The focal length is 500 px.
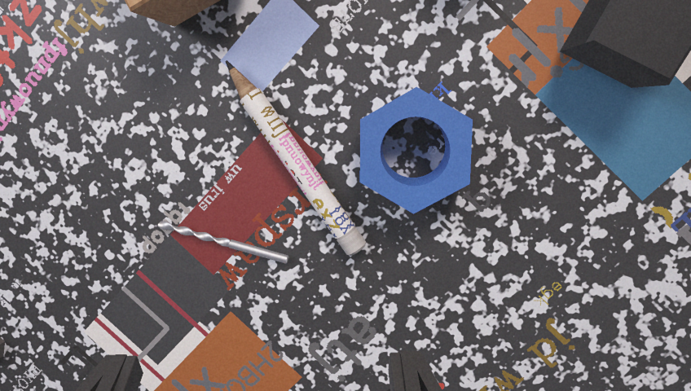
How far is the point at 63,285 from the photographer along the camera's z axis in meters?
0.222

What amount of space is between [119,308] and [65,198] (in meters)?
0.053

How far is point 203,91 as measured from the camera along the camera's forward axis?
200 mm

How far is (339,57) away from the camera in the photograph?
192 mm

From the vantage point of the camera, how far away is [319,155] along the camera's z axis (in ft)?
0.654

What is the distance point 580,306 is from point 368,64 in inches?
4.98

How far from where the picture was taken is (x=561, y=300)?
199mm

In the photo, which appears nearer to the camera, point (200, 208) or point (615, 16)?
point (615, 16)

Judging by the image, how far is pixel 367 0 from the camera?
0.614 feet

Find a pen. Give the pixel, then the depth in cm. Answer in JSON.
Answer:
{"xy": [297, 163], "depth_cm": 19.2}

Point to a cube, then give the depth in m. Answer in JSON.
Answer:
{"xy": [632, 39], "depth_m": 0.153}

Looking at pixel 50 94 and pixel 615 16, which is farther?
pixel 50 94

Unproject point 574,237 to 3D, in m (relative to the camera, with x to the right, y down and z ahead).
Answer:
(0.089, 0.016, 0.194)

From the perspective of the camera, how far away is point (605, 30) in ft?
0.504

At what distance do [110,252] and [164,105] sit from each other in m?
0.069

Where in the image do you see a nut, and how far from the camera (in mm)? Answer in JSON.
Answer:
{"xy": [427, 184], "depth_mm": 176}

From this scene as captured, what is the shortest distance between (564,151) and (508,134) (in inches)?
0.85

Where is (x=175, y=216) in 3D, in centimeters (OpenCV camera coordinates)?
(-7.1, 0.9, 21.1)

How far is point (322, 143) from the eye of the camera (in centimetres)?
19.8

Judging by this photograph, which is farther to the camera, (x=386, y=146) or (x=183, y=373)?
(x=183, y=373)
